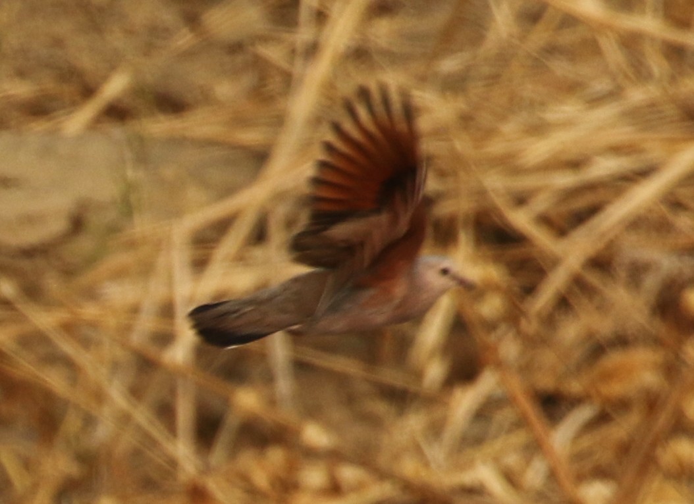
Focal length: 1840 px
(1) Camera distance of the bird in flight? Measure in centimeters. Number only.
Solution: 100.3
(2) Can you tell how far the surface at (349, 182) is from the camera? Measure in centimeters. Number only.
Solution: 99.6
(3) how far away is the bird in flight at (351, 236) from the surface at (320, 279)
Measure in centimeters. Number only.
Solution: 7.8
